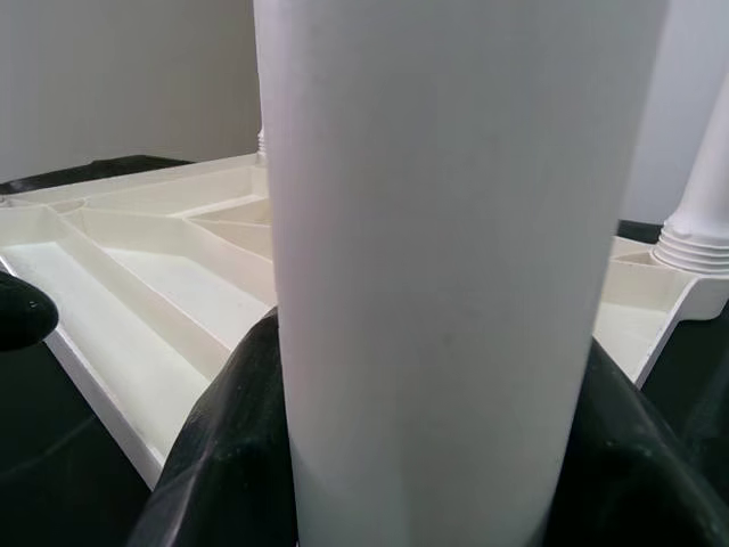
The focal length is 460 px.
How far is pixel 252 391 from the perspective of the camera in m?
0.061

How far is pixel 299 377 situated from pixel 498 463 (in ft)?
0.083

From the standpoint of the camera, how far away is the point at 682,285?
0.266 m

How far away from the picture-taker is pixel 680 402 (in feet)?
0.839

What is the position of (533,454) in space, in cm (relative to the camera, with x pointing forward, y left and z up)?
(5.4, -2.0, -2.2)

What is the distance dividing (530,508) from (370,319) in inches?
1.24

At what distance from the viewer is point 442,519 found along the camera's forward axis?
0.181ft

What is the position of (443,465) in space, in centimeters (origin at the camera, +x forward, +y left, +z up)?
(5.3, -0.9, -2.2)

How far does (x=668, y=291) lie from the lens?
0.894ft

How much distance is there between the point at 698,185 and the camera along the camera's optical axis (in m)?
0.257

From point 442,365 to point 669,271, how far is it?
28.0cm

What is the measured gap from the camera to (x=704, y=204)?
25.4 cm

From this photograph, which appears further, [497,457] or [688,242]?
[688,242]

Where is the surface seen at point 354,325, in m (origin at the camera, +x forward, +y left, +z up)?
(0.052, 0.001, -0.006)

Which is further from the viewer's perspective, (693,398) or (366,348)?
(693,398)

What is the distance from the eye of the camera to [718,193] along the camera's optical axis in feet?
0.818

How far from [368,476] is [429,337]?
0.019 m

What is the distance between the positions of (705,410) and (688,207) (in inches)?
4.45

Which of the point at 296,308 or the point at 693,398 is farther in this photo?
the point at 693,398

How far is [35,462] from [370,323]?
226 mm

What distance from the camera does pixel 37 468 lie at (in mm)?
201
